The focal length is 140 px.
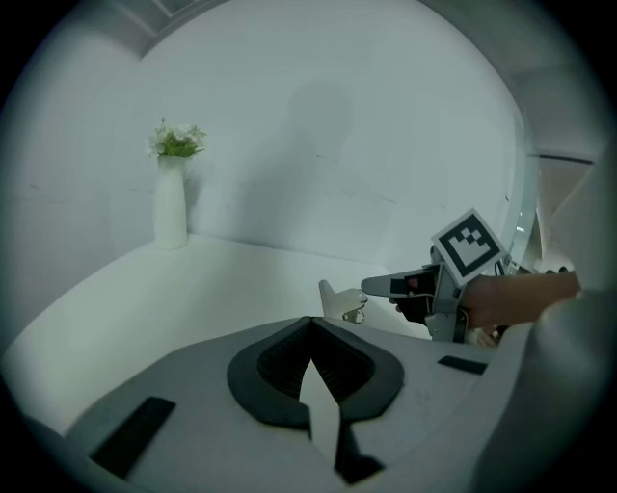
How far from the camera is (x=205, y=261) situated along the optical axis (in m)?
0.303

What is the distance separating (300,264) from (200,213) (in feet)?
1.229

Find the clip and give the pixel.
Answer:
[340, 299]

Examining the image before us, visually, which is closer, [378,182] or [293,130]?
[293,130]

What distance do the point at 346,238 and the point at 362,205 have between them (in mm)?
120

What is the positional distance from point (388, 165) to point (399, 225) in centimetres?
21.5

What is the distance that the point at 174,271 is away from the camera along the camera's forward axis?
23.8 centimetres

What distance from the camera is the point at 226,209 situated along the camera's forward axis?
41.8cm

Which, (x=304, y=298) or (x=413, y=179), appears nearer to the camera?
(x=304, y=298)

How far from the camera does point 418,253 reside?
0.519 m

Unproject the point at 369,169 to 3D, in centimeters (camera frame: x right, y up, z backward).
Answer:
(19.0, 23.8, -40.8)

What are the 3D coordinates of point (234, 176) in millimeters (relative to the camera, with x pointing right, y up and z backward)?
(-226, 209, -389)

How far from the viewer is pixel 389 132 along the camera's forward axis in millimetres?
365

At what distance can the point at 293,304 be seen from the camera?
260 millimetres

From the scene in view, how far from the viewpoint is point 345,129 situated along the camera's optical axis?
14.27 inches

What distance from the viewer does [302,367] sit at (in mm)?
88

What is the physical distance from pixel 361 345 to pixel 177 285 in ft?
1.009

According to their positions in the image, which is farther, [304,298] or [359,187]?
[359,187]
